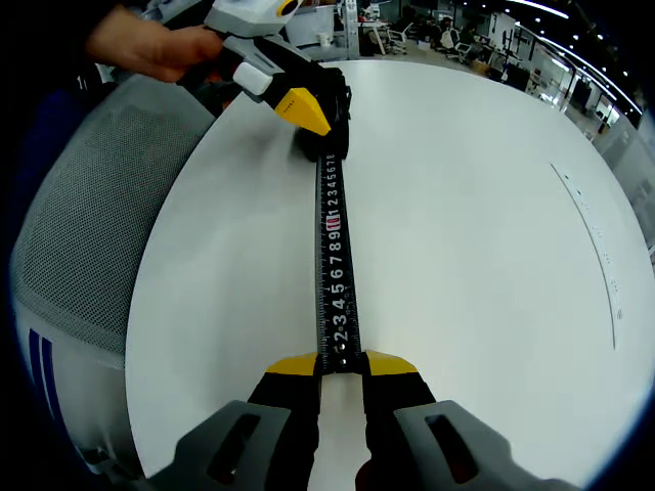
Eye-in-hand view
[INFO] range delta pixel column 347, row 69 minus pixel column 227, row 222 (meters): 0.184
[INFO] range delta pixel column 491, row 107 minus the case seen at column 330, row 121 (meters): 0.107
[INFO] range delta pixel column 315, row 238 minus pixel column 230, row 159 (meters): -0.075
